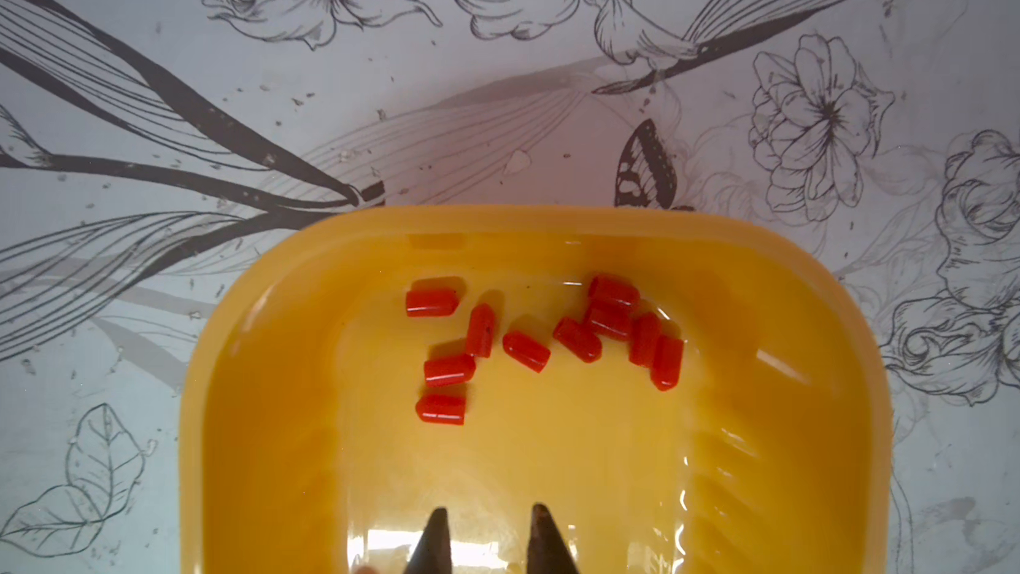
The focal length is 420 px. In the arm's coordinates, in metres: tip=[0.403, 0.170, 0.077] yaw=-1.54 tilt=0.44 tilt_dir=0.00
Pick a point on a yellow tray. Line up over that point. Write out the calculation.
Yellow tray: pixel (712, 490)
Spot straight below the gripper: (486, 435)
Gap right in the picture ≈ 0.085 m
Gap up in the picture ≈ -0.017 m
Picture right, in the arm's axes = (cos(yaw), sin(yaw)) = (cos(-1.54), sin(-1.54)) = (0.031, -1.000)
Picture up, in the arm's axes = (-sin(yaw), cos(yaw)) = (1.000, 0.031)
Move = gap right × picture right + gap up × picture up = 0.085 × (0.031, -1.000) + (-0.017) × (1.000, 0.031) = (-0.014, -0.086) m
New position = tip + move = (0.403, 0.170) + (-0.014, -0.086) = (0.389, 0.084) m
Length of the move = √((-0.014)² + (-0.086)²) = 0.087 m
Already lined up (within 0.02 m)? 0.087 ≥ 0.02, so no
